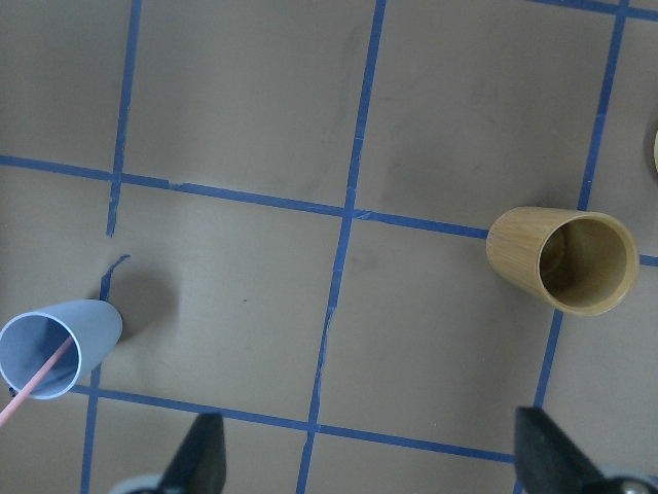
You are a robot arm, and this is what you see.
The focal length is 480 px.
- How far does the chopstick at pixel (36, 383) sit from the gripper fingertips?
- That's about 388mm.
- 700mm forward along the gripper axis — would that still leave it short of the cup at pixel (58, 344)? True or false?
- False.
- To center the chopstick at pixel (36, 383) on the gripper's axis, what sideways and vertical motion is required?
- You'd move 276mm to the left and 88mm down.
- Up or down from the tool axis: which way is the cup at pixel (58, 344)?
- You'd move down.
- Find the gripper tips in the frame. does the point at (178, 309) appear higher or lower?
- The point at (178, 309) is higher in the frame.
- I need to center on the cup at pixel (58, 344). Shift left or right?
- Pretty sure it's left.
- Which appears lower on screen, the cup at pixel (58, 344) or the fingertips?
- In the image, the fingertips appear lower than the cup at pixel (58, 344).
